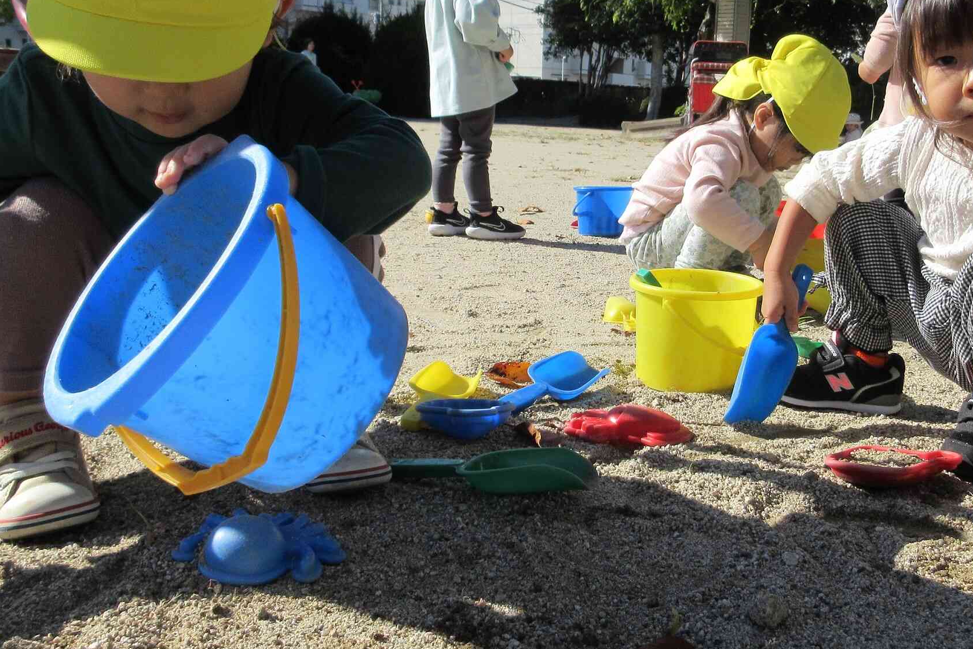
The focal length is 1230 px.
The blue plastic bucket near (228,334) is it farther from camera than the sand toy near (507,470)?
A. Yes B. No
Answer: B
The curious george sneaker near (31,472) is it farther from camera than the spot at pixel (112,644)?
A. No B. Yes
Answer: B
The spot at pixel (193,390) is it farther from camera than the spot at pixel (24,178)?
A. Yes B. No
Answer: B
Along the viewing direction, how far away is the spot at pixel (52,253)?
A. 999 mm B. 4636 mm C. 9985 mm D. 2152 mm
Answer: A
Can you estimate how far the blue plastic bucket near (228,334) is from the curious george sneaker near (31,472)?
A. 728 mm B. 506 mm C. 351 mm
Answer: C
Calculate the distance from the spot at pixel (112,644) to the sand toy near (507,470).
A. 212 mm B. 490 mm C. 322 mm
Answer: C
